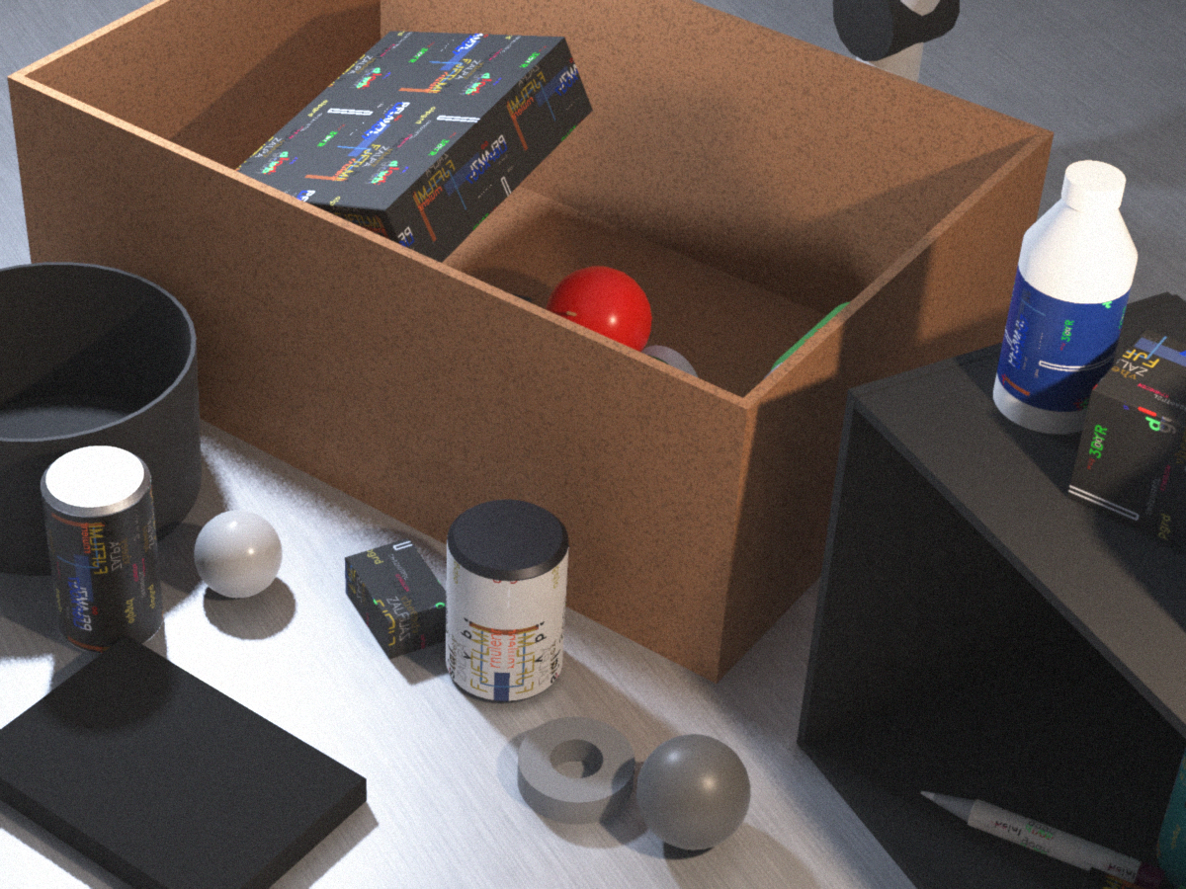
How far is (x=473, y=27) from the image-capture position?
72.16 inches

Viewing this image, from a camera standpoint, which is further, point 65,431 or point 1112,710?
point 65,431

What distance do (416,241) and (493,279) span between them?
28.9 cm

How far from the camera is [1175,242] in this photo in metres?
1.877

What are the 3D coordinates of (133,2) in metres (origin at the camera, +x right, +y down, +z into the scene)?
(-0.426, -0.410, 2.115)

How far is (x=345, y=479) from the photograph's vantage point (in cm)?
156.9

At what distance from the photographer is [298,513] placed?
1.558 metres

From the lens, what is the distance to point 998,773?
4.551 feet

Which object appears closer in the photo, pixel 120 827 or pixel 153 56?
pixel 120 827

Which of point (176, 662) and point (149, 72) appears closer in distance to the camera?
point (176, 662)

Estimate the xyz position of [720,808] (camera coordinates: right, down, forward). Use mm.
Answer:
(73, 207, 1298)

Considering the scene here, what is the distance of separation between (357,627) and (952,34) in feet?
3.187

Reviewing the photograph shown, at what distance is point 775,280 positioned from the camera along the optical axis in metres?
1.779

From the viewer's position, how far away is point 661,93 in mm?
1752

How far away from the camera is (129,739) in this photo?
1.357 meters

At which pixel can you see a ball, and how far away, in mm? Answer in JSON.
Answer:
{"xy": [693, 791], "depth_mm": 1295}

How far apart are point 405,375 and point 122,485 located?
0.201 m

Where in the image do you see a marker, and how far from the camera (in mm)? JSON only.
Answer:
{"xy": [1050, 841], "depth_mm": 1327}

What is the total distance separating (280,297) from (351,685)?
267mm
